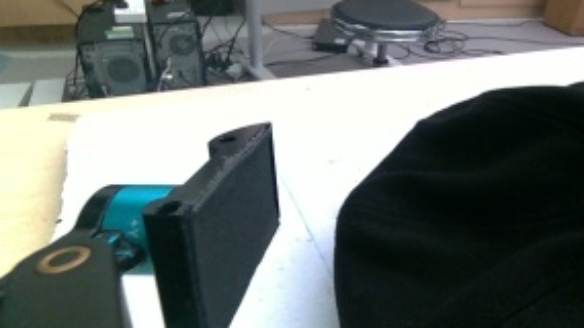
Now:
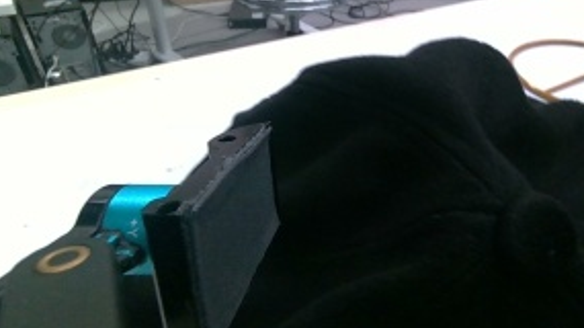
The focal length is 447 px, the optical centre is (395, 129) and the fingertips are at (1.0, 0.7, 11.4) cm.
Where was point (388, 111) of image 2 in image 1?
[574, 130]
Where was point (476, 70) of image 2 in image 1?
out of view
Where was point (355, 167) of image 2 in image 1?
[546, 166]
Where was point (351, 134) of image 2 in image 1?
[542, 143]
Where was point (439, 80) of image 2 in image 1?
out of view
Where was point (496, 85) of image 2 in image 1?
out of view
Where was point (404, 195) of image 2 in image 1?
out of view
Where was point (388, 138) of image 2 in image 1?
[573, 148]
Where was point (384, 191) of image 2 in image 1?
[568, 185]
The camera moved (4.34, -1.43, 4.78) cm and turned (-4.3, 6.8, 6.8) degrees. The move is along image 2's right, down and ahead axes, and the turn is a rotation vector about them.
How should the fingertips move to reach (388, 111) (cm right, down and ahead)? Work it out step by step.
In image 1: (574, 130)
Lens distortion: small
With the camera's turn undone = (574, 130) rotated by (4.3, -6.8, -6.8) degrees = (513, 80)
Disparity in x = 513 − 388 = 125 px
Pixels from centre = 513 − 395 = 118 px
Depth = (focal length × move right − pixels from centre × move ahead) ÷ disparity = (447 × 4.34 − 118 × 4.78) ÷ 125 = (1939.98 − 564.04) ÷ 125 = 1375.94 ÷ 125 = 11.0 cm
Right of the camera = (x − centre x) × depth ÷ focal length = (388 − 395) × 11.0 ÷ 447 = -0.2 cm
Down from the camera = (y − centre y) × depth ÷ focal length = (111 − 129) × 11.0 ÷ 447 = -0.4 cm
From the fingertips = (right, down, depth) − fingertips = (-0.2, -0.4, 11.0) − (1.0, 0.7, 11.4) = (-1.2, -1.1, -0.4) cm
Between the fingers? maybe
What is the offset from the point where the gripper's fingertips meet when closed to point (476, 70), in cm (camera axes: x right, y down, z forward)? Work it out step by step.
In image 1: out of view, so can't triangulate
Estimated depth ≈ 13.8 cm
Right of the camera = (x − centre x) × depth ÷ focal length = (476 − 395) × 13.8 ÷ 447 = 2.5 cm
Down from the camera = (y − centre y) × depth ÷ focal length = (70 − 129) × 13.8 ÷ 447 = -1.8 cm
From the fingertips = (right, down, depth) − fingertips = (2.5, -1.8, 13.8) − (1.0, 0.7, 11.4) = (1.5, -2.5, 2.4) cm
Between the fingers? no
